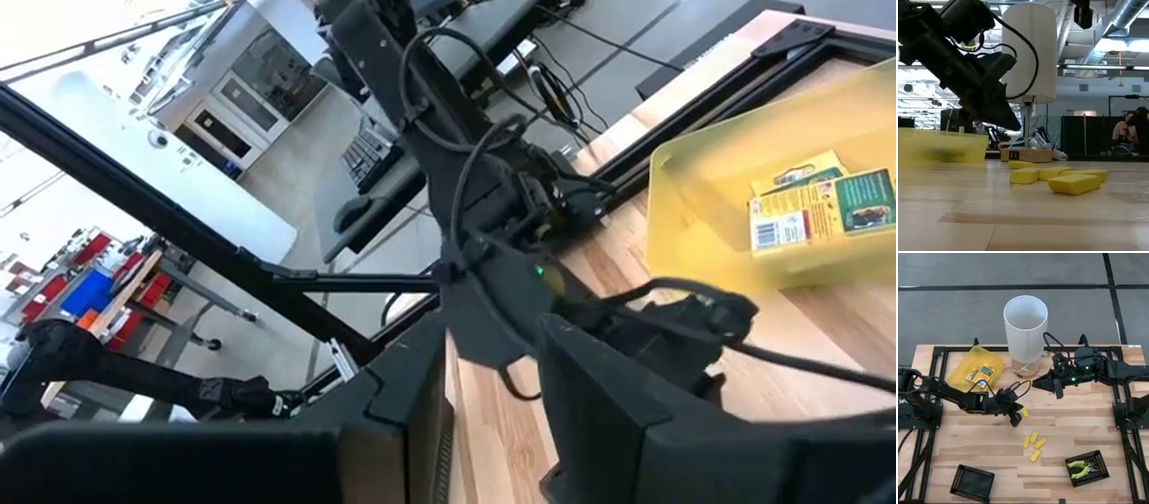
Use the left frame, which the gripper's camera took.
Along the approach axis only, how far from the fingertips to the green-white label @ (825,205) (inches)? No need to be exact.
11
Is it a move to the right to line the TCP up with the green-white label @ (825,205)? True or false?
True
